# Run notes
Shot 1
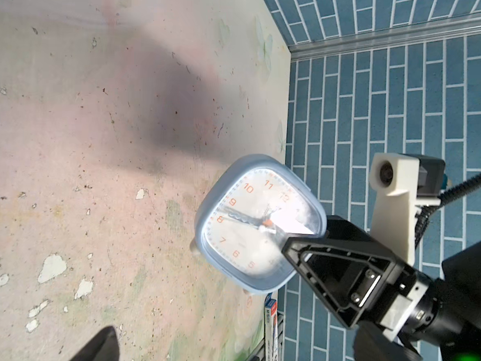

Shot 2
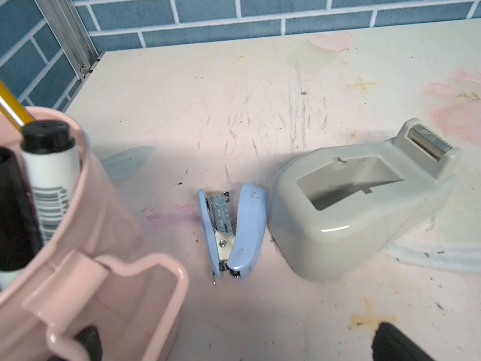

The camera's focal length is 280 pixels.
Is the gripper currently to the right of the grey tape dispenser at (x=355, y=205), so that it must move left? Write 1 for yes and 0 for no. 0
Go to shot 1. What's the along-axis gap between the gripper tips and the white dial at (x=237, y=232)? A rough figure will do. approx. 4 inches
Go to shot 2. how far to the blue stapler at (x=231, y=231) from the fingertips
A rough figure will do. approx. 3 inches
